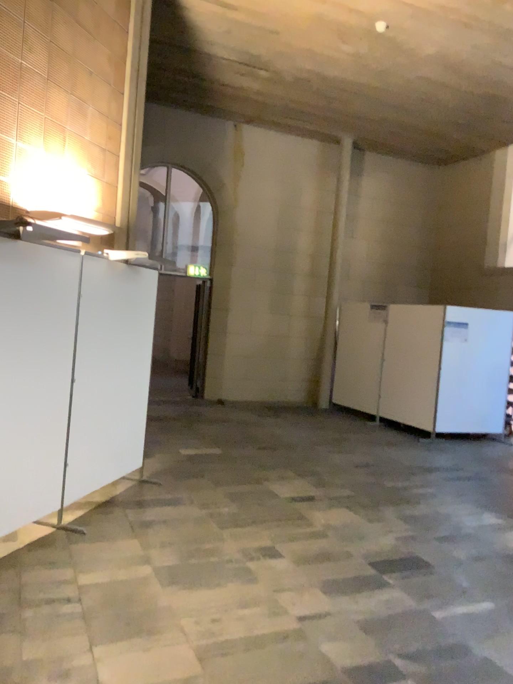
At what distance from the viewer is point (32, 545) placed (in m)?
3.65

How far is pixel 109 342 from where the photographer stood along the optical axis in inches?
173

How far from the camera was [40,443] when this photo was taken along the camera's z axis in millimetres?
3643

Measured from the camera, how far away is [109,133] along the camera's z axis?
4559 millimetres

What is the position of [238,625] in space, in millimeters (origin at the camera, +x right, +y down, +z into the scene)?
(-92, 1510, 2936)

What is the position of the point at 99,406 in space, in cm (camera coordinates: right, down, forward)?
(-120, 55, 431)

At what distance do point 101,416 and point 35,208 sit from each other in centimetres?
162

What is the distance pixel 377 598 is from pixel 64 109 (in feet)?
12.5

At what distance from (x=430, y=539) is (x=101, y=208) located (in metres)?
3.66

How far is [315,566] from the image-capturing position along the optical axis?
372cm

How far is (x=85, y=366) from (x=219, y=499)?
1.69 m

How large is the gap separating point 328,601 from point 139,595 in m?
1.09

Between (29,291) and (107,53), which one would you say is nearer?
(29,291)

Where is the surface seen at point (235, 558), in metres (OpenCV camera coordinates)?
(-0.14, 1.48, 3.75)

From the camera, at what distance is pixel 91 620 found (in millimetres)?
2877

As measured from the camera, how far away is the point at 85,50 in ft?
13.6

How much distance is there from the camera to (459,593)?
3.53 metres

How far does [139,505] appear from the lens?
15.0ft

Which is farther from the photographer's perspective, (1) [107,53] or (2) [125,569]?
(1) [107,53]

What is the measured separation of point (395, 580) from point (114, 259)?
2988mm
